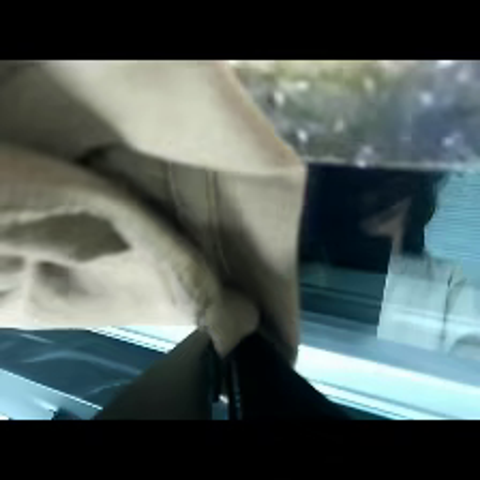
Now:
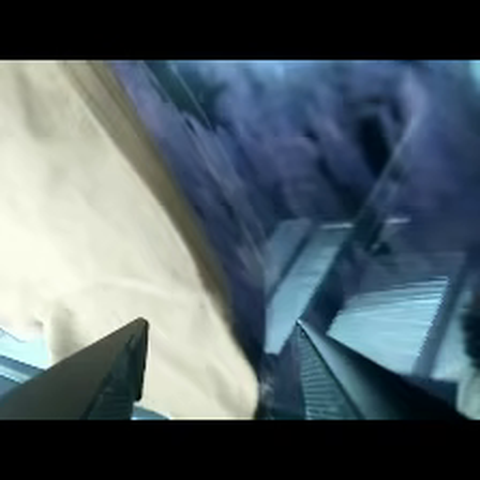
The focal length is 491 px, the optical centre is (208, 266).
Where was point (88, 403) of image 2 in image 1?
on the gripper
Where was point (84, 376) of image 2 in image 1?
on the gripper
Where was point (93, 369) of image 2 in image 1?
on the gripper
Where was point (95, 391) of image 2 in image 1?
on the gripper
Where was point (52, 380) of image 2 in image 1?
on the gripper
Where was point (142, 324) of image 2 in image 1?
on the gripper
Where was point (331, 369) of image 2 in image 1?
on the gripper
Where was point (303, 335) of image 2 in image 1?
on the gripper
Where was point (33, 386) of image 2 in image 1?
on the gripper
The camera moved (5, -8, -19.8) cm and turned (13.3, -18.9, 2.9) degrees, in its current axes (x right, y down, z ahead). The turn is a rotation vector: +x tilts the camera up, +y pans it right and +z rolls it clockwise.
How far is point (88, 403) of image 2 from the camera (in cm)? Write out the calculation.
Match in image 1: it moves with the camera, so can't triangulate
Depth by eye ≈ 13.2 cm
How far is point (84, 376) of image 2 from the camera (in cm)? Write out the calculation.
Match in image 1: it moves with the camera, so can't triangulate
Depth by eye ≈ 13.8 cm
